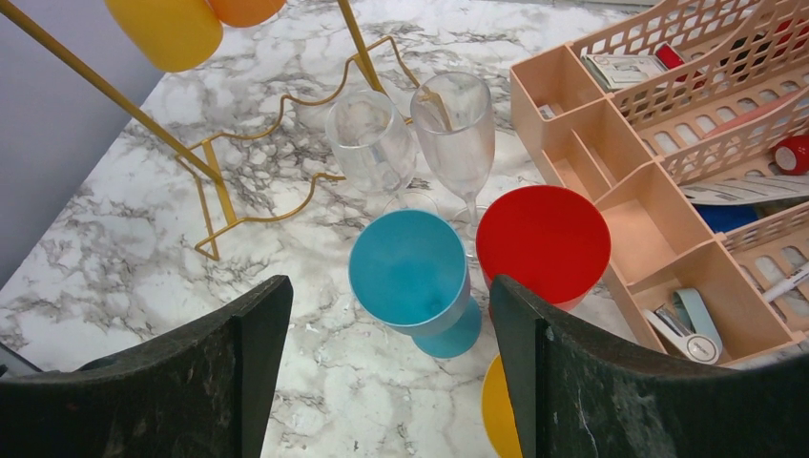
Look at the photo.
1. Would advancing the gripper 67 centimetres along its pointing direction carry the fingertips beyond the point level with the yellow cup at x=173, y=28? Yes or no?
Yes
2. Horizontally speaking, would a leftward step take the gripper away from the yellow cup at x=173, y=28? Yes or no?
No
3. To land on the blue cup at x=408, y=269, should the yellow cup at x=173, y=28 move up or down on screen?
Down
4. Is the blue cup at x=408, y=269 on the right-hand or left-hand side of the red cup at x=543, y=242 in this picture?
Left
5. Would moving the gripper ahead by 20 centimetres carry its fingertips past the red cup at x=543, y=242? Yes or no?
Yes
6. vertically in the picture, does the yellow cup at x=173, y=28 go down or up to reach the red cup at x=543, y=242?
Down
